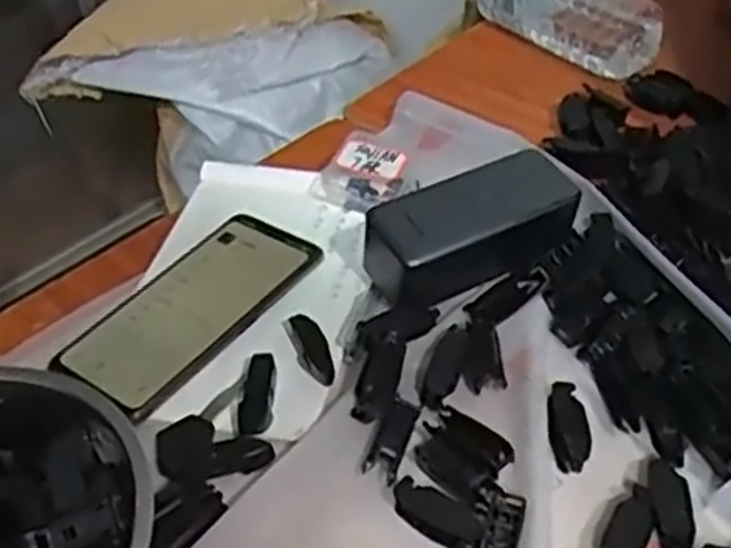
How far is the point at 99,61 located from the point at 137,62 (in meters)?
0.046

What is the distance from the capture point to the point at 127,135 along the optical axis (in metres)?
1.361

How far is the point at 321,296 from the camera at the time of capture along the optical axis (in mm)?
549

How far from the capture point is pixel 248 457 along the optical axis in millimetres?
463

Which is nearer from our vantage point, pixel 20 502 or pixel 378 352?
pixel 20 502

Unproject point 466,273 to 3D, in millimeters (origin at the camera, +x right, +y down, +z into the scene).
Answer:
(60, 0, 528)

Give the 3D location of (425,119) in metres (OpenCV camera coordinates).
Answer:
(0.043, -0.111, 0.641)

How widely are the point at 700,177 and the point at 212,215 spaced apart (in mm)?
317

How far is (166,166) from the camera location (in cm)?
129.5

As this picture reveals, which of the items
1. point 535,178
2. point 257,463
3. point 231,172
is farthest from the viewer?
point 231,172

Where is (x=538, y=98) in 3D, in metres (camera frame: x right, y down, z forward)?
(0.140, -0.142, 0.718)

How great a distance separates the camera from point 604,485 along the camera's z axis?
0.442m

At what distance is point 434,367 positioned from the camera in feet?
1.606

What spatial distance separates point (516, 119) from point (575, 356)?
0.271 m

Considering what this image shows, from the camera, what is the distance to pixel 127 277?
572 mm

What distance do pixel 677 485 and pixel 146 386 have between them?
0.932 ft

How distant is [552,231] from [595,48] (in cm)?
25.6

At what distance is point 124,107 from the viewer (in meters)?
1.269

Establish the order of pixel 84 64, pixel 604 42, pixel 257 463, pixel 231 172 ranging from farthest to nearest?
1. pixel 84 64
2. pixel 604 42
3. pixel 231 172
4. pixel 257 463

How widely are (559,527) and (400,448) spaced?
87mm

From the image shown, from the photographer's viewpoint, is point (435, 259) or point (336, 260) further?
point (336, 260)

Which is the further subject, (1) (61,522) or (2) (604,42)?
(2) (604,42)

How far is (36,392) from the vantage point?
1.495ft
